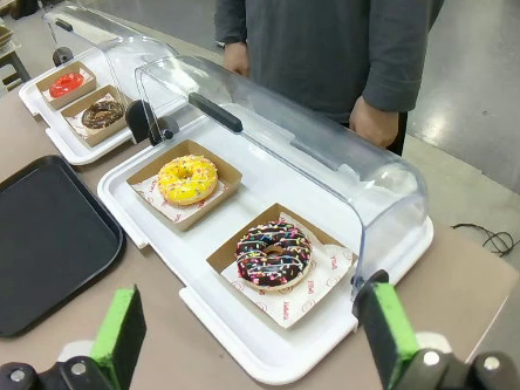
### Estimate the real-world distance between the yellow donut at x=186, y=179 and the black tray at x=35, y=240. In cm, please. A rough figure will do.
About 28 centimetres

### For this image, determine the depth of the black tray. In cm, please. A rough figure will do.
About 63 centimetres

### How far into the scene is the yellow donut, counting from the camera, in cm? A rough figure will do.
About 63 centimetres

### How wide is the yellow donut, for grasping purposes, in cm? A rough figure will do.
About 9 centimetres

